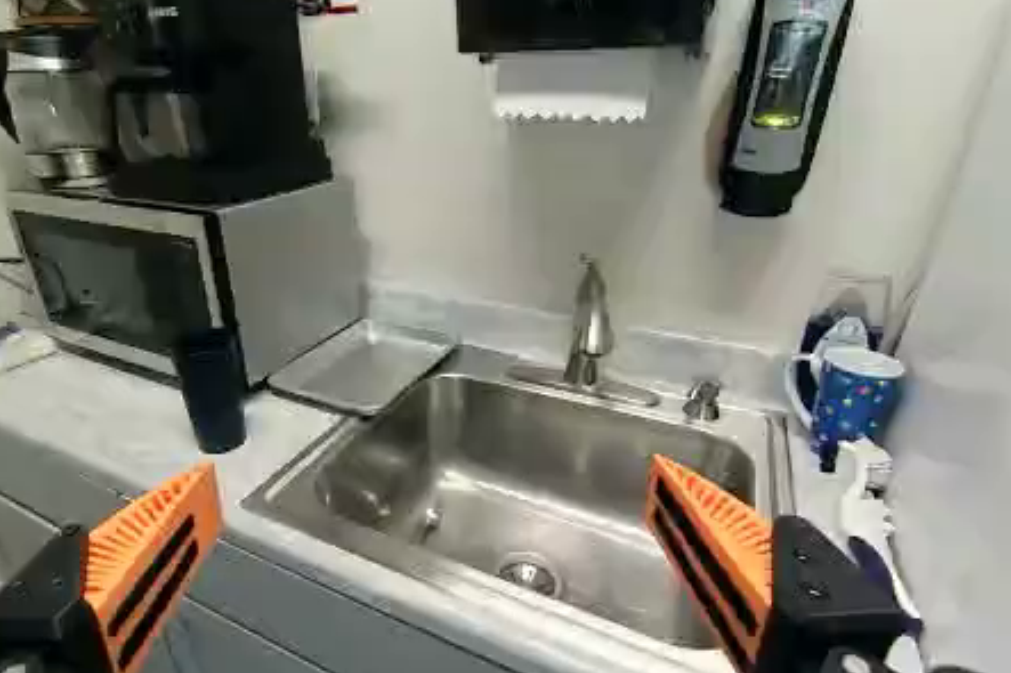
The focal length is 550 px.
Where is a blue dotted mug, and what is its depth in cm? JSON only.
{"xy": [856, 377], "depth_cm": 69.0}
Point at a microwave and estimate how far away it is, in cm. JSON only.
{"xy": [131, 274], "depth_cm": 88.4}
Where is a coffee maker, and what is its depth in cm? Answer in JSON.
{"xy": [208, 122], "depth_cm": 88.8}
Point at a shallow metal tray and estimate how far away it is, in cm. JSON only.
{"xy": [366, 366], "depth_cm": 103.9}
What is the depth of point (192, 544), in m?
0.164
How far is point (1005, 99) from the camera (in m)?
0.571
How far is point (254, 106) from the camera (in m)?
0.852
